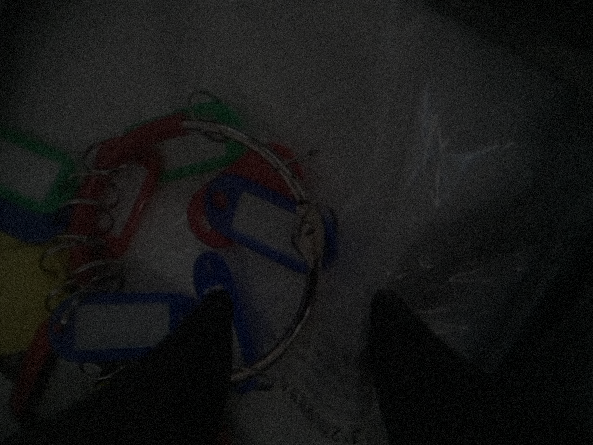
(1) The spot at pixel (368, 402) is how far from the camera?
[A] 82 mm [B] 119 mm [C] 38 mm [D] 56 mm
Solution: B
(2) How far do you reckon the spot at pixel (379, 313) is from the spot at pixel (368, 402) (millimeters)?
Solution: 30 mm
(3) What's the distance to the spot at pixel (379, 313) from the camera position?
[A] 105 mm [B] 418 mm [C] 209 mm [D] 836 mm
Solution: A
